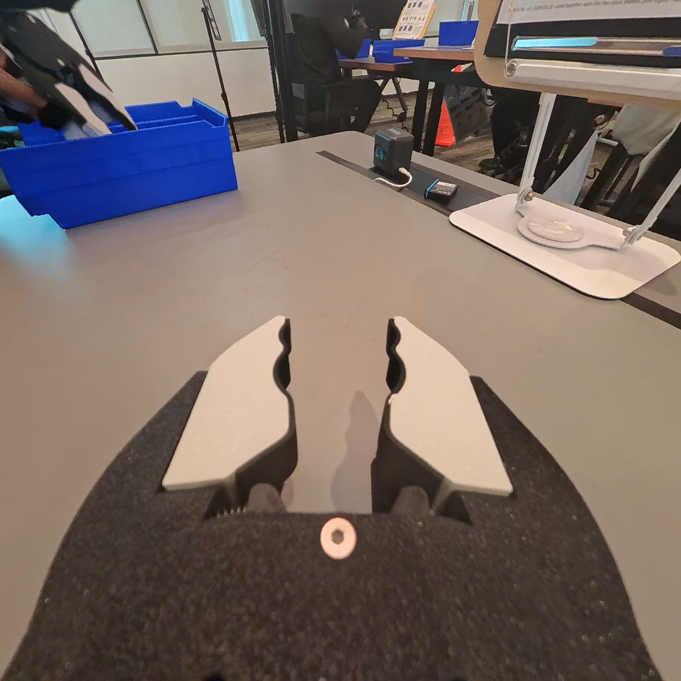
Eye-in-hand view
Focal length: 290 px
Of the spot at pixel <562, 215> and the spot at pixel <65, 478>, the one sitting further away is the spot at pixel <562, 215>.
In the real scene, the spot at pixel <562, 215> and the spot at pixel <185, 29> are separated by 210 inches, point to point.
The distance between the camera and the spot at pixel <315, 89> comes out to 80 inches.
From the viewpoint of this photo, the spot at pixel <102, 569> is 2 inches away.
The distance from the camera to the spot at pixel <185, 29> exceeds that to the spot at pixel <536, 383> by 131 inches.
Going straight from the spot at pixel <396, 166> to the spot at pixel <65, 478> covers 23 inches.
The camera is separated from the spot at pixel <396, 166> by 20 inches.
